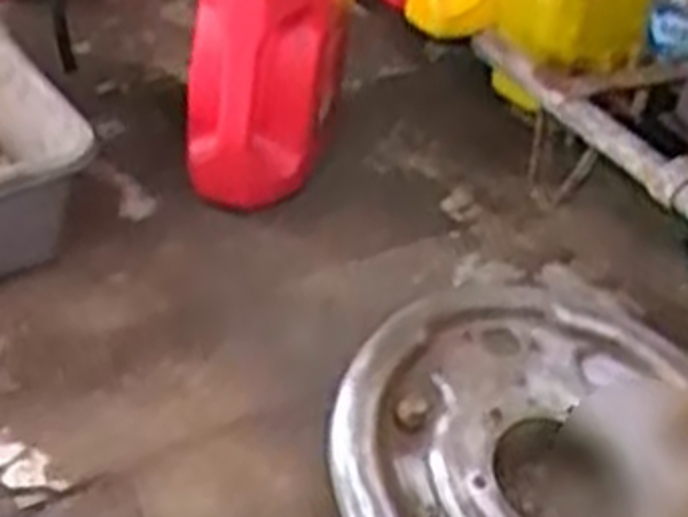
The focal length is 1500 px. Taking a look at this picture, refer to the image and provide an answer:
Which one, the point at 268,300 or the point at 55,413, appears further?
the point at 268,300

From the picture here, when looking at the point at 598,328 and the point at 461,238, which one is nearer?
the point at 598,328

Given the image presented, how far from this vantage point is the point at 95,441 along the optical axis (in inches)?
38.85

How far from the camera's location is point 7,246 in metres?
1.039

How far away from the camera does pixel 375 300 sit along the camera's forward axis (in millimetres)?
1160

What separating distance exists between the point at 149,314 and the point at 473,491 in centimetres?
28.3

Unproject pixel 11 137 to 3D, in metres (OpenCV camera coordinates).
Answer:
(-0.247, -0.090, 1.102)

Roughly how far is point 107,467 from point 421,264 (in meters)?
0.328

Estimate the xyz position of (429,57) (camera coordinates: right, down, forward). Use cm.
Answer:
(8.0, -18.8, 139.9)

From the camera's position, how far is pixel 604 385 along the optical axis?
1013 millimetres

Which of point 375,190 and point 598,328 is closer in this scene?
point 598,328

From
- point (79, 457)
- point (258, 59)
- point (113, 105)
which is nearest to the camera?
point (79, 457)

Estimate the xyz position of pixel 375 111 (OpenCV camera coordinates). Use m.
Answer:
(0.028, -0.131, 1.338)

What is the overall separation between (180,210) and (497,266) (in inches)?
9.97

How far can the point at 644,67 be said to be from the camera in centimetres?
125.6

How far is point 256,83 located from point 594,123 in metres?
0.254

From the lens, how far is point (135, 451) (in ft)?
3.242

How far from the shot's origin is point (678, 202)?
109.6cm

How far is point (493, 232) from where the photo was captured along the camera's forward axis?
3.971 feet

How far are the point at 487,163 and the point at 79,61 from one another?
0.382 meters

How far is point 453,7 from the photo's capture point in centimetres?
137.1

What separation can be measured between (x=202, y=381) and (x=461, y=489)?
20.9 cm

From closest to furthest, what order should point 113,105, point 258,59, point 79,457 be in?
1. point 79,457
2. point 258,59
3. point 113,105
